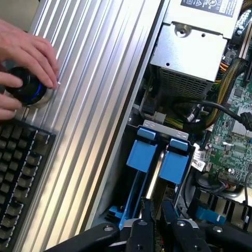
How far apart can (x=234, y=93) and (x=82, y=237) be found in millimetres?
313

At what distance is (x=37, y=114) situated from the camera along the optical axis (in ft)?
1.313

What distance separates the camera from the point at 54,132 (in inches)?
15.35

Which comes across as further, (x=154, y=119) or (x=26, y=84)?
(x=26, y=84)

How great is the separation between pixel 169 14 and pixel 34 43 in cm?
24.2

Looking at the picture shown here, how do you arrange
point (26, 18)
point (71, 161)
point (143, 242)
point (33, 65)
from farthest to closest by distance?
1. point (26, 18)
2. point (71, 161)
3. point (33, 65)
4. point (143, 242)

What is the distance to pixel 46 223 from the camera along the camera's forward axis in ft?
1.219

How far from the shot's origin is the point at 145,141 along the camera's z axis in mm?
204

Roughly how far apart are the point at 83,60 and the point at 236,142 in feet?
1.010

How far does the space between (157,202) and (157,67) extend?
0.130 meters

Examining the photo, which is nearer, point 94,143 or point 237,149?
point 237,149

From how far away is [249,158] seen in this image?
0.995 feet

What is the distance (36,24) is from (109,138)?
0.272m

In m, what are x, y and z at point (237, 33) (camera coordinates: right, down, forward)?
(0.182, -0.151, 0.323)

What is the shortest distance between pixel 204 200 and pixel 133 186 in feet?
0.300

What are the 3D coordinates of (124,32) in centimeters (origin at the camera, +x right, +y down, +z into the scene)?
(-0.3, -17.6, 39.1)

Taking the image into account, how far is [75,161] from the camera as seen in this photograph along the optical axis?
1.236 ft

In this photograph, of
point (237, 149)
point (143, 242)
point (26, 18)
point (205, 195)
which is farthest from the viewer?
point (26, 18)

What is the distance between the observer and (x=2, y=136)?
366 millimetres

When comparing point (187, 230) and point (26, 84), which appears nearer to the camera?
point (187, 230)

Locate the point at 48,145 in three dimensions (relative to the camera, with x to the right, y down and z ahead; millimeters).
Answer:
(-135, 33, 368)

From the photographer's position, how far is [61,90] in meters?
0.398

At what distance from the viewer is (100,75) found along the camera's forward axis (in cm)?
38.8
